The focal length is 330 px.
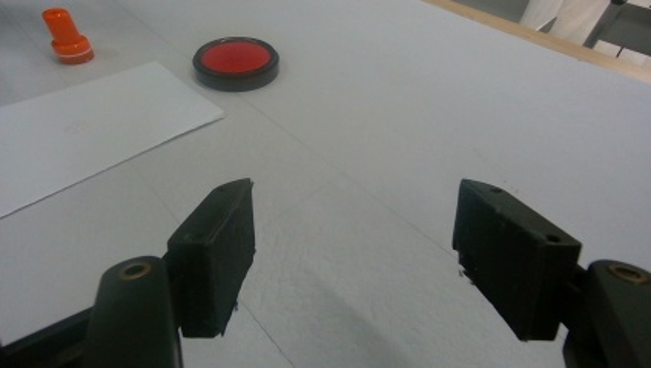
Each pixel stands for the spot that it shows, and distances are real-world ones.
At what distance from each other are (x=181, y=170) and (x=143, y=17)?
0.239m

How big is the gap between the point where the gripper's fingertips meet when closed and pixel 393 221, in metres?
0.077

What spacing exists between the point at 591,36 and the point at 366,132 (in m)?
1.541

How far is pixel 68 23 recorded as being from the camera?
0.852ft

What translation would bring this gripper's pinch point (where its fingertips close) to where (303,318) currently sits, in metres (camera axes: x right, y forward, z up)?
(-0.018, 0.032, -0.052)

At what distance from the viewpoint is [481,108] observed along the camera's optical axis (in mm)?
262

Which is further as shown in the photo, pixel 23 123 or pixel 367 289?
pixel 23 123

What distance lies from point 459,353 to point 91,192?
20.3 centimetres

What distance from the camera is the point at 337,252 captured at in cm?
16.8

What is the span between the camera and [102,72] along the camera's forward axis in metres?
0.267

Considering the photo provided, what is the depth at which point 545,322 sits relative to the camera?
70 mm

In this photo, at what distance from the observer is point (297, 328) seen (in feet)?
0.464

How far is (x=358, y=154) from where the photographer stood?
0.717ft

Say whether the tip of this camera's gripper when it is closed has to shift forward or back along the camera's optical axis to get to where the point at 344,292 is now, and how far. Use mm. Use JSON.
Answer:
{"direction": "forward", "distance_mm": 41}

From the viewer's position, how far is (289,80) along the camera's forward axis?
0.902 ft

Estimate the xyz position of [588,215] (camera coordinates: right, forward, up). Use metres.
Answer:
(0.154, 0.193, -0.019)

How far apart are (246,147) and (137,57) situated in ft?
0.516

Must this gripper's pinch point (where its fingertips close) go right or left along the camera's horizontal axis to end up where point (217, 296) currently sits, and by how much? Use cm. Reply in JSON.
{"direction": "left", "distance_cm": 3.2}

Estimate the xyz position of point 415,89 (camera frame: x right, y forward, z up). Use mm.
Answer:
(75, 276, 78)

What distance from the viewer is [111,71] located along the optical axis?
26.9 cm

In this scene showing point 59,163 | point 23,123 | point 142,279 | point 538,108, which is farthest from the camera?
point 538,108

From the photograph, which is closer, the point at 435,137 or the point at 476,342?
the point at 476,342

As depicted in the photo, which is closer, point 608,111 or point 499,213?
point 499,213

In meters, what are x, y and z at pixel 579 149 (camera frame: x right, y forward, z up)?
(0.180, 0.235, 0.024)

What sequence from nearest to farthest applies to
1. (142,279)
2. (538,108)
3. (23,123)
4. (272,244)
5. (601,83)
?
(142,279) < (272,244) < (23,123) < (538,108) < (601,83)

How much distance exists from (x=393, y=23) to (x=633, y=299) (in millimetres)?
366

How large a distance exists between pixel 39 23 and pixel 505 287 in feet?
1.419
